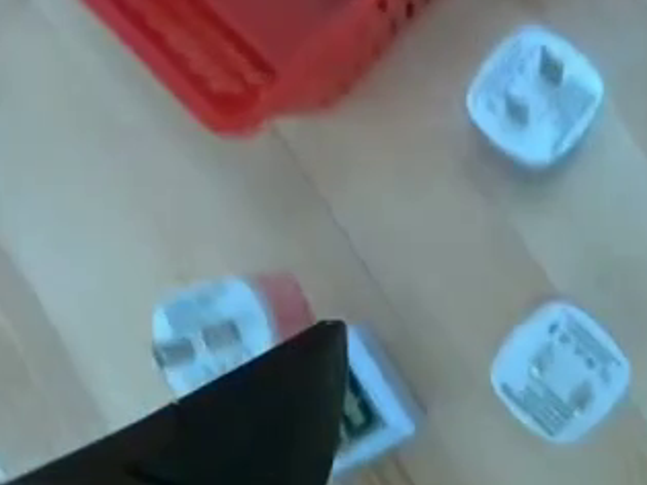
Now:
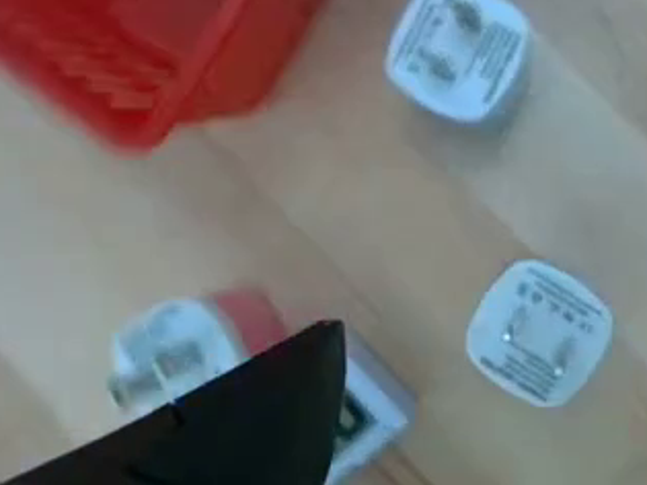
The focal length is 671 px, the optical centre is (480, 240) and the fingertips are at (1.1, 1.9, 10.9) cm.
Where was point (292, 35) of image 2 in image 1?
[377, 51]
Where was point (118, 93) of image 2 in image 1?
[214, 77]
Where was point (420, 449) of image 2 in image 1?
[419, 459]
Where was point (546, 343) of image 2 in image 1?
[566, 383]
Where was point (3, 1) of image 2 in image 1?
out of view
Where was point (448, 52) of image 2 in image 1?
[528, 99]
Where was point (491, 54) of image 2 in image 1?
[565, 108]
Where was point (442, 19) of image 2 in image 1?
[528, 68]
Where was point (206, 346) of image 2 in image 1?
[244, 326]
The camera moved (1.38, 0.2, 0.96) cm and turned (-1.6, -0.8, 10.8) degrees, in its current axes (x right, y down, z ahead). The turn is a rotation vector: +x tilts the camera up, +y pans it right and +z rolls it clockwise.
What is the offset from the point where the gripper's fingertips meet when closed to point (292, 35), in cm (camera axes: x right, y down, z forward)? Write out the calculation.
Match in image 1: (377, 51)
Lens distortion: small
Corrected for the turn = (377, 51) rotated by (1.6, 0.8, -10.8) degrees = (350, 53)
Shift in x = 350 - 292 = 58 px
Pixels from centre = 350 - 480 = -130 px
Depth = (focal length × move right - pixels from centre × move ahead) / shift = (671 × 1.38 - (-130) × 0.96) / 58 = (925.98 - (-124.8)) / 58 = 1050.78 / 58 = 18.1 cm
Right of the camera = (x - centre x) × depth / focal length = (292 - 480) × 18.1 / 671 = -5.1 cm
Down from the camera = (y - centre y) × depth / focal length = (35 - 240) × 18.1 / 671 = -5.5 cm
From the fingertips = (right, down, depth) - fingertips = (-5.1, -5.5, 18.1) - (1.1, 1.9, 10.9) = (-6.2, -7.4, 7.2) cm
Would the fingertips close on that exact spot? no
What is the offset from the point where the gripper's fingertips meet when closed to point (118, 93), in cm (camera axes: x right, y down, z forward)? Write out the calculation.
Match in image 1: (214, 77)
Lens distortion: small
Corrected for the turn = (214, 77) rotated by (1.6, 0.8, -10.8) degrees = (196, 110)
Shift in x = 196 - 118 = 78 px
Pixels from centre = 196 - 480 = -284 px
Depth = (focal length × move right - pixels from centre × move ahead) / shift = (671 × 1.38 - (-284) × 0.96) / 78 = (925.98 - (-272.64)) / 78 = 1198.62 / 78 = 15.4 cm
Right of the camera = (x - centre x) × depth / focal length = (118 - 480) × 15.4 / 671 = -8.3 cm
Down from the camera = (y - centre y) × depth / focal length = (93 - 240) × 15.4 / 671 = -3.4 cm
From the fingertips = (right, down, depth) - fingertips = (-8.3, -3.4, 15.4) - (1.1, 1.9, 10.9) = (-9.4, -5.3, 4.5) cm
Would the fingertips close on that exact spot? no
